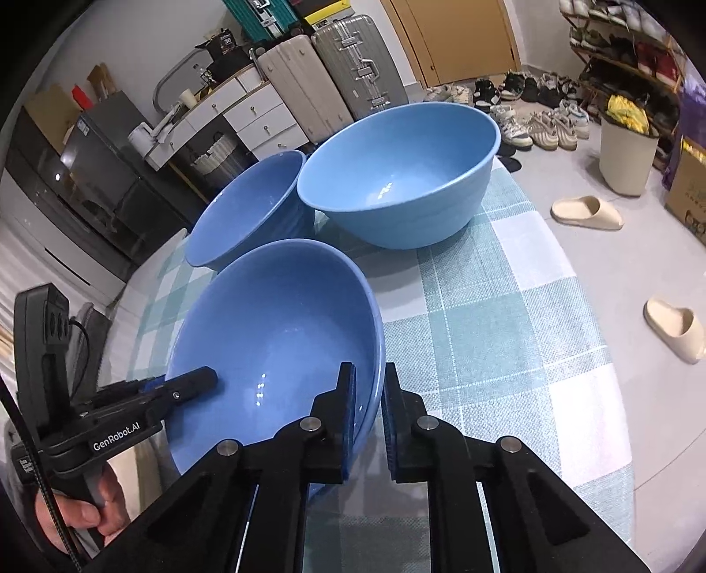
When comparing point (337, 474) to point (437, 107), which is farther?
point (437, 107)

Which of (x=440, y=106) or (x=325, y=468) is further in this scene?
(x=440, y=106)

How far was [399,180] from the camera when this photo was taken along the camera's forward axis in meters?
0.26

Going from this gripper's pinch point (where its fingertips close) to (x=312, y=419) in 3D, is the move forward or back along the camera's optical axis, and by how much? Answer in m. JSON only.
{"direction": "back", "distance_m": 0.049}

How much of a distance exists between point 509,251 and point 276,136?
5.336ft

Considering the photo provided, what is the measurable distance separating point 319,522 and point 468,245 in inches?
9.94

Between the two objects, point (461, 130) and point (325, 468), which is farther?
point (461, 130)

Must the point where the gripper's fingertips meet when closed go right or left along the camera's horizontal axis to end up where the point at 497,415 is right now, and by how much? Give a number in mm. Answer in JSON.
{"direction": "right", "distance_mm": 82}

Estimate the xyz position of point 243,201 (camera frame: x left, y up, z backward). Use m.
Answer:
(0.157, 0.136, -0.307)

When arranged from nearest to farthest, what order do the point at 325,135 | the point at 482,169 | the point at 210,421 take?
the point at 482,169 < the point at 210,421 < the point at 325,135

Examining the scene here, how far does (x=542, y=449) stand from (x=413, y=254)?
0.19m

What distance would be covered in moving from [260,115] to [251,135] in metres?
0.15

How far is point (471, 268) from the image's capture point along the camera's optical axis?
0.21 m

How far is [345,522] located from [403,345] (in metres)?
0.14

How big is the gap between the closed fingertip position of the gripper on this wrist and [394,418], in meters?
0.05

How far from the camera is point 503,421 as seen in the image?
144 mm

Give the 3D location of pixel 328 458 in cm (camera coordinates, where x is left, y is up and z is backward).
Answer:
(1.0, -4.3, -6.8)

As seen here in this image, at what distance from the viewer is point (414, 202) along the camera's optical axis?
0.14 m

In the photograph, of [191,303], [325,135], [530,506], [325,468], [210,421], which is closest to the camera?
[530,506]

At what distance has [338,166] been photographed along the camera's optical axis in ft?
0.78

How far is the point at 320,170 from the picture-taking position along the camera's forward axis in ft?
0.74

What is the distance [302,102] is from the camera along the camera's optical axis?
1170mm

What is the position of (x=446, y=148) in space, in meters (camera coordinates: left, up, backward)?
(-0.078, 0.152, -0.221)

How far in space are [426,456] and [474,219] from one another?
21.9 cm

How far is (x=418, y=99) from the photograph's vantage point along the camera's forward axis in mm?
1371

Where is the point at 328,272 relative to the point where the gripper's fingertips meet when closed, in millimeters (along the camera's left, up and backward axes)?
(23, 57, -28)

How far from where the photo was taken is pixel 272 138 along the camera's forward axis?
1.34m
